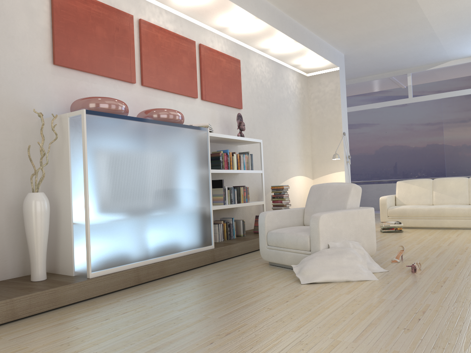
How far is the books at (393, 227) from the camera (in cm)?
681.9
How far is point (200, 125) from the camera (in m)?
5.280
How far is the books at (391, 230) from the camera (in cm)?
681.9
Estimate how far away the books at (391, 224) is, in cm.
682.0
